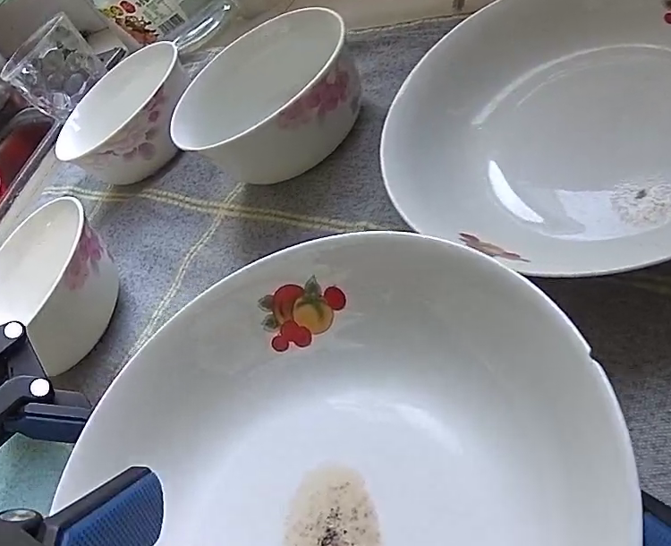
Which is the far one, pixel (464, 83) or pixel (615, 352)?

Pixel (464, 83)

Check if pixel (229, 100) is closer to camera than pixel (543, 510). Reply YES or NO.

NO

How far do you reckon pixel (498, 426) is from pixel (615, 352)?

83 millimeters

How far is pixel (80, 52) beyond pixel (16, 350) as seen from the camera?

314 millimeters

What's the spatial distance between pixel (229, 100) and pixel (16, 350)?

211 millimeters

